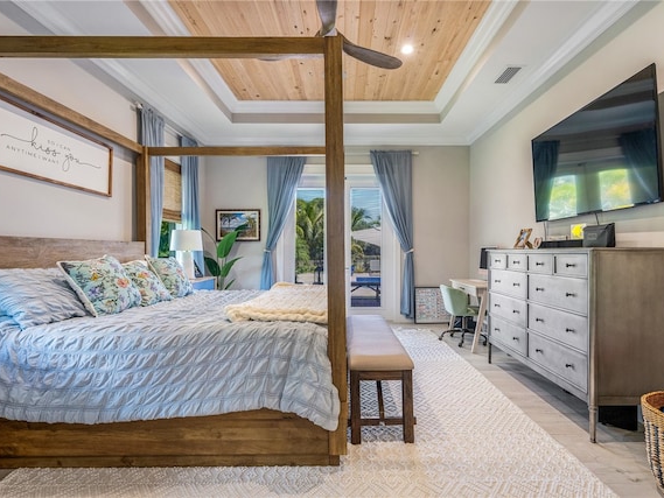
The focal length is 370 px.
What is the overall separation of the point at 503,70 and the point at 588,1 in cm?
95

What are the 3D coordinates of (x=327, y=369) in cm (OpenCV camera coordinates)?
(-2, 59, 182)

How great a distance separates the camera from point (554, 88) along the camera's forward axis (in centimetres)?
321

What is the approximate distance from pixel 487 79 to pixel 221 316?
3.26 meters

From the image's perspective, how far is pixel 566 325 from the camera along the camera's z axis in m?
2.25

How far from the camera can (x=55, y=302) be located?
212 centimetres

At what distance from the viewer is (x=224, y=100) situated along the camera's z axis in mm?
4492

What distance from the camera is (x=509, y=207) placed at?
409 cm

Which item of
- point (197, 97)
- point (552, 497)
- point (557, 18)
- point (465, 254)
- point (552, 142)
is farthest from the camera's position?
point (465, 254)

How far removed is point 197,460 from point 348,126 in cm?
410

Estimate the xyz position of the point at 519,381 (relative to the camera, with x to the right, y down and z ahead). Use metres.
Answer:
(1.59, 1.12, 3.05)

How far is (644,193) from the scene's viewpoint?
2.13 meters

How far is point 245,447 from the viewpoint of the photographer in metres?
1.89

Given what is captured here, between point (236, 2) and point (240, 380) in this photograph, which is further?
point (236, 2)

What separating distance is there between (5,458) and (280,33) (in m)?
3.42

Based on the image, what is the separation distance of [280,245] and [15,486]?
4024mm

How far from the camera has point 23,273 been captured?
7.12ft

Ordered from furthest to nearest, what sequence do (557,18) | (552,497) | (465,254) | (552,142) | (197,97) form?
1. (465,254)
2. (197,97)
3. (552,142)
4. (557,18)
5. (552,497)

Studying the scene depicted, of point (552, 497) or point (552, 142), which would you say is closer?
point (552, 497)

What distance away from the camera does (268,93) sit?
449 cm

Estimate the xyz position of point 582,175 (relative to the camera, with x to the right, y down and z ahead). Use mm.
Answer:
(1861, -544, 2669)

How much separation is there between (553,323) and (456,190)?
3298 millimetres

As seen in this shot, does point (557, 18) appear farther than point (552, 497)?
Yes
